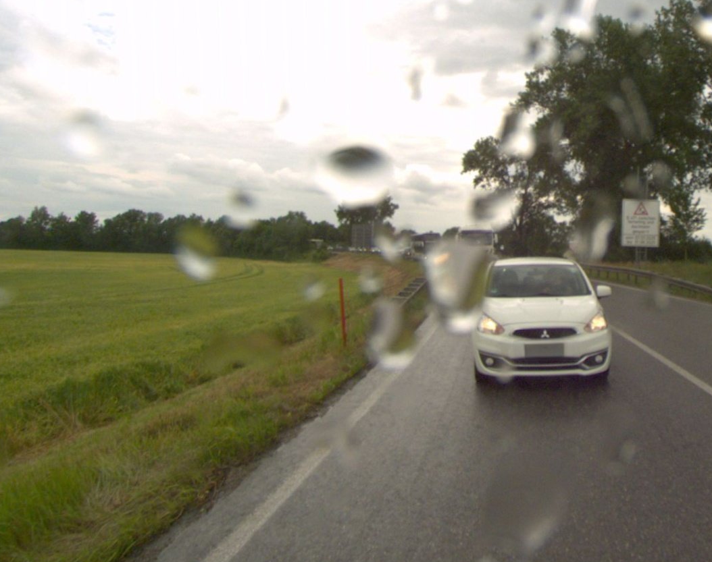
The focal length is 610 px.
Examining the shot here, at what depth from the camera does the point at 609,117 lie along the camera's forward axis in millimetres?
58930

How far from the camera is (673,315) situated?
13.8 m

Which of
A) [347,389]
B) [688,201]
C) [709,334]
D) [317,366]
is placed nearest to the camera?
[347,389]

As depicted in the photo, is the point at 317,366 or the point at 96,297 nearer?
the point at 317,366

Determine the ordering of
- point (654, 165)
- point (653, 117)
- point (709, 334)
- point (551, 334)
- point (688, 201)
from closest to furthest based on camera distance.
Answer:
point (551, 334)
point (709, 334)
point (688, 201)
point (653, 117)
point (654, 165)

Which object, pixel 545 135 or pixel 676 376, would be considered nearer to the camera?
pixel 676 376

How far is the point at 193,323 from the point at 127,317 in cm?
300

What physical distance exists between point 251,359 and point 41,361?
3994 mm

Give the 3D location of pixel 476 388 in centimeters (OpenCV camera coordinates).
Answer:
(145, 125, 703)

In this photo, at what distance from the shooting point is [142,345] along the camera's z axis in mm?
16576

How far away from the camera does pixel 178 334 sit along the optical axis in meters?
19.0

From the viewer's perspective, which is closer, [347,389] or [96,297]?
[347,389]

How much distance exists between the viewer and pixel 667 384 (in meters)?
6.85

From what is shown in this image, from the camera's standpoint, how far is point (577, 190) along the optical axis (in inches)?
2499

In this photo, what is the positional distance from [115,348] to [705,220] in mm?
37958

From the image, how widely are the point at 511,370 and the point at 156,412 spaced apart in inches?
249

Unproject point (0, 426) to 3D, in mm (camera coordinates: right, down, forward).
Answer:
(-3978, 1709, 8770)

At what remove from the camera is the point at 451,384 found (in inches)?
315

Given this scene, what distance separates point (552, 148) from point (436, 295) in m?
52.7

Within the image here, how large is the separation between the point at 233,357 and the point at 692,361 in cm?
1001

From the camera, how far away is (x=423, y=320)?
49.7ft

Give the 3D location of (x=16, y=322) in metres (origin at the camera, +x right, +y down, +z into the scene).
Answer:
(-10.37, 1.29, 23.68)

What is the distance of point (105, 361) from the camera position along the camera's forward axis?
47.9ft
